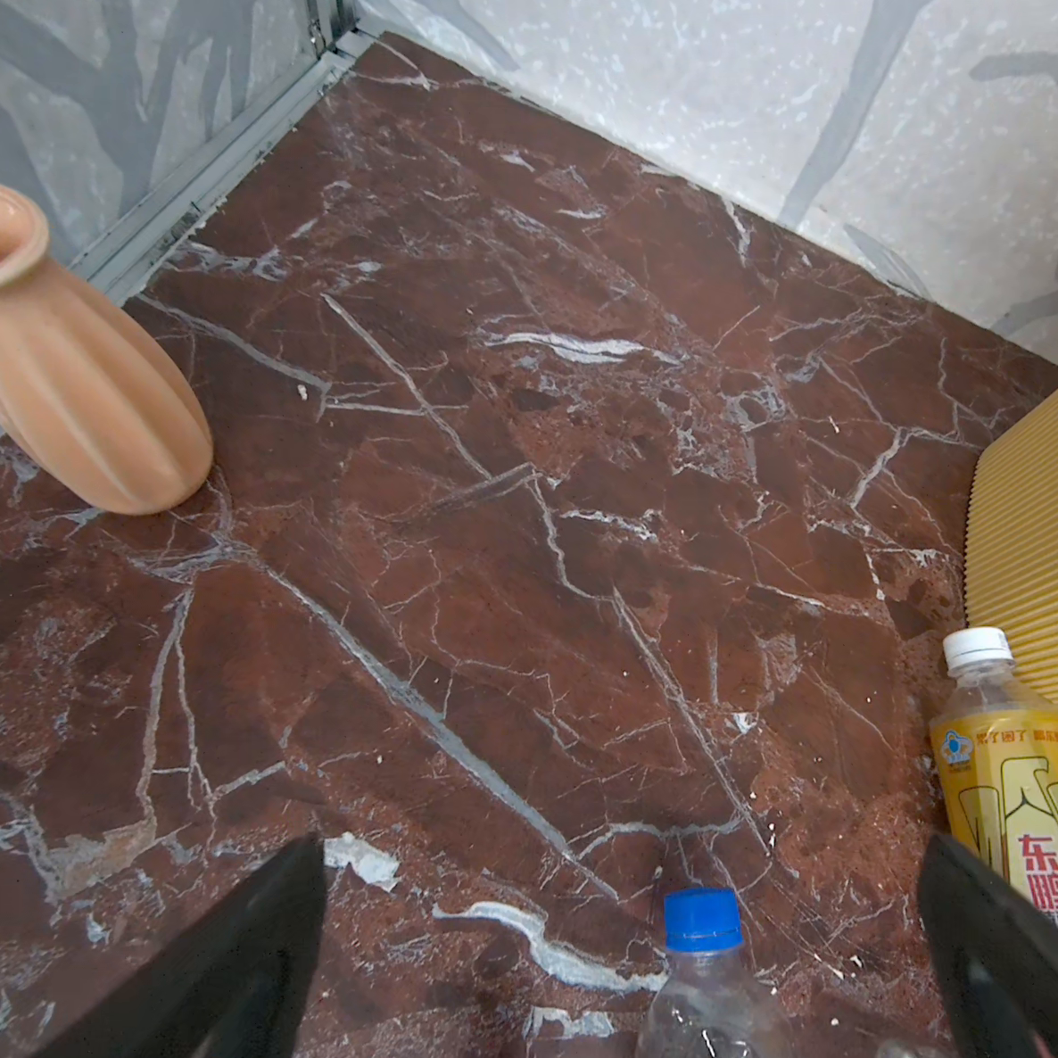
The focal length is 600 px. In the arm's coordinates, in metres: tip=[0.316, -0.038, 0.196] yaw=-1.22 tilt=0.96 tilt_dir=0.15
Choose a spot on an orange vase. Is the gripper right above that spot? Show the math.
Orange vase: at (78, 381)
Going straight down, the gripper lands at: (495, 865)
Offset right in the image ~ -0.158 m
Offset up in the image ~ 0.138 m
Image right, in the arm's axes = (cos(yaw), sin(yaw)) = (cos(-1.22), sin(-1.22)) = (0.344, -0.939)
Image up, in the arm's axes = (-sin(yaw), cos(yaw)) = (0.939, 0.344)
Move = offset right * image right + offset up * image up = -0.158 * (0.344, -0.939) + 0.138 * (0.939, 0.344) = (0.075, 0.196) m
New position = tip + move = (0.316, -0.038) + (0.075, 0.196) = (0.391, 0.158) m
Distance to move = sqrt(0.075**2 + 0.196**2) = 0.210 m
Lined up (within 0.02 m)? 0.210 >= 0.02, so no
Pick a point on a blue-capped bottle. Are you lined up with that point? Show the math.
Blue-capped bottle: at (714, 1016)
Going straight down, the gripper lands at: (495, 865)
Offset right in the image ~ 0.077 m
Offset up in the image ~ -0.046 m
Image right, in the arm's axes = (cos(yaw), sin(yaw)) = (cos(-1.22), sin(-1.22)) = (0.344, -0.939)
Image up, in the arm's axes = (-sin(yaw), cos(yaw)) = (0.939, 0.344)
Move = offset right * image right + offset up * image up = 0.077 * (0.344, -0.939) + (-0.046) * (0.939, 0.344) = (-0.017, -0.088) m
New position = tip + move = (0.316, -0.038) + (-0.017, -0.088) = (0.299, -0.126) m
Distance to move = sqrt((-0.017)**2 + (-0.088)**2) = 0.090 m
Lined up (within 0.02 m)? 0.090 >= 0.02, so no
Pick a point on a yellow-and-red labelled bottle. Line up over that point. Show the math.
Yellow-and-red labelled bottle: at (1029, 815)
Going straight down, the gripper lands at: (495, 865)
Offset right in the image ~ 0.226 m
Offset up in the image ~ 0.015 m
Image right, in the arm's axes = (cos(yaw), sin(yaw)) = (cos(-1.22), sin(-1.22)) = (0.344, -0.939)
Image up, in the arm's axes = (-sin(yaw), cos(yaw)) = (0.939, 0.344)
Move = offset right * image right + offset up * image up = 0.226 * (0.344, -0.939) + 0.015 * (0.939, 0.344) = (0.092, -0.207) m
New position = tip + move = (0.316, -0.038) + (0.092, -0.207) = (0.408, -0.245) m
Distance to move = sqrt(0.092**2 + (-0.207)**2) = 0.227 m
Lined up already (within 0.02 m)? 0.227 >= 0.02, so no
